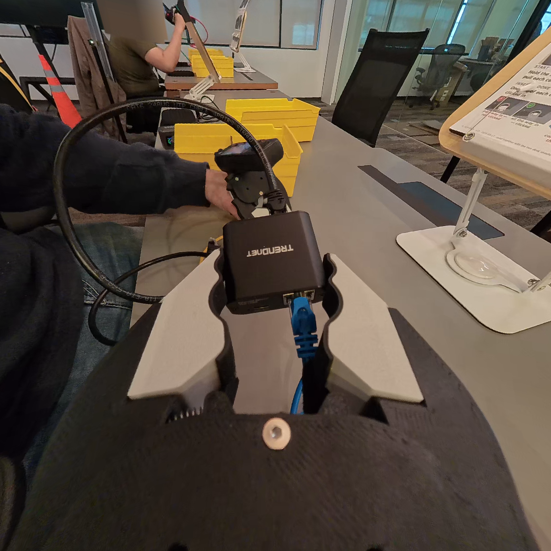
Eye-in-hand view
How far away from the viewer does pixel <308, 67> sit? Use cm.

437.0 cm

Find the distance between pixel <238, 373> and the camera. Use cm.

25.9 cm

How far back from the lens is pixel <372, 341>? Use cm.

7.6 cm

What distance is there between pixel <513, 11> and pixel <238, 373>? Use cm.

735.1 cm

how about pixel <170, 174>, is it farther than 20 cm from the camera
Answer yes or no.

yes

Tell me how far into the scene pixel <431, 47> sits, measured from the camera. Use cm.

444.5 cm

